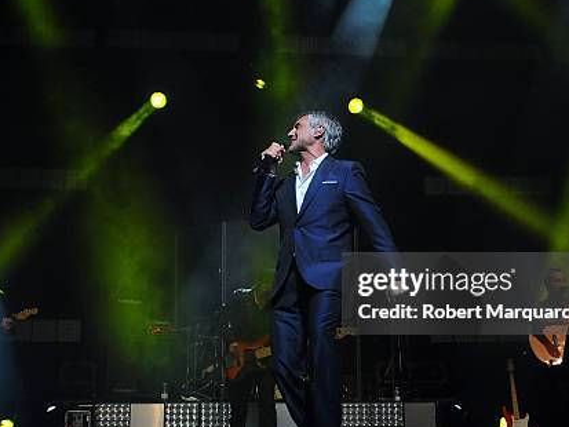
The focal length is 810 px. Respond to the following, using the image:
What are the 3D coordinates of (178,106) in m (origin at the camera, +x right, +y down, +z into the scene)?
(-1.23, -1.24, 9.40)

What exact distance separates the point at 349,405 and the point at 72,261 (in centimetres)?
509

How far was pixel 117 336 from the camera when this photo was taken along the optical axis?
324 inches

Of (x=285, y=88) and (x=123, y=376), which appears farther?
(x=285, y=88)

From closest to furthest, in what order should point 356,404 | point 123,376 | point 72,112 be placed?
1. point 356,404
2. point 123,376
3. point 72,112

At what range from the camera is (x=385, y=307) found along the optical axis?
9017 millimetres

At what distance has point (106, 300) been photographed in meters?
9.45

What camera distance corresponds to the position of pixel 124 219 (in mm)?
9609

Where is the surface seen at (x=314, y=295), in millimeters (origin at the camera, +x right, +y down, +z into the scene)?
(132, 358, 3549)

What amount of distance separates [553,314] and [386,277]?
4545 mm

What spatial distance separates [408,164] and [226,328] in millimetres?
4134

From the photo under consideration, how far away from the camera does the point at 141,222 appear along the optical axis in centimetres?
964

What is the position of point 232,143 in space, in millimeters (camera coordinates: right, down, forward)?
(-621, -825, 9589)

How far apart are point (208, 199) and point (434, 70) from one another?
3031 mm

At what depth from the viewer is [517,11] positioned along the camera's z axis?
8755 millimetres

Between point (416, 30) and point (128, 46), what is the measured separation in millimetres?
3206

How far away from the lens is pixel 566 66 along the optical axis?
9.23 metres

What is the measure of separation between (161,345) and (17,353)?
5.94 feet

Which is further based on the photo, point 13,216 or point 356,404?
point 13,216

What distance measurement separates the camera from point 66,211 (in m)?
9.57

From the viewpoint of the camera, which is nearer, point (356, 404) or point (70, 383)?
point (356, 404)

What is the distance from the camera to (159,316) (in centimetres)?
954

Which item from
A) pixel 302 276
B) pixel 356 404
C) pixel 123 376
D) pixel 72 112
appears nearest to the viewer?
pixel 302 276
